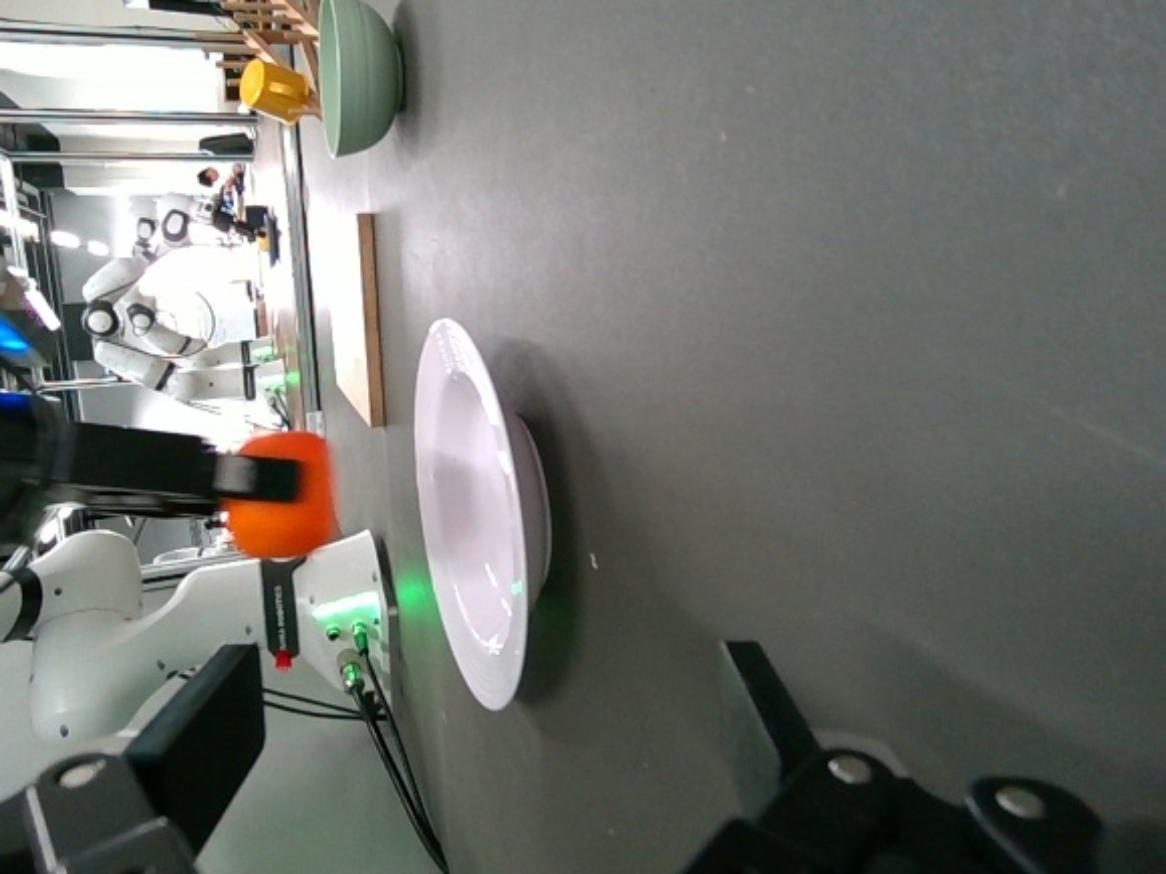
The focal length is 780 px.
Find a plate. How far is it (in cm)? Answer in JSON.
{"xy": [484, 496], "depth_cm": 48.0}
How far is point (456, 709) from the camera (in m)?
0.66
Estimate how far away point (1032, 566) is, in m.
0.15
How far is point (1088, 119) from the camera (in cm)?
13.8
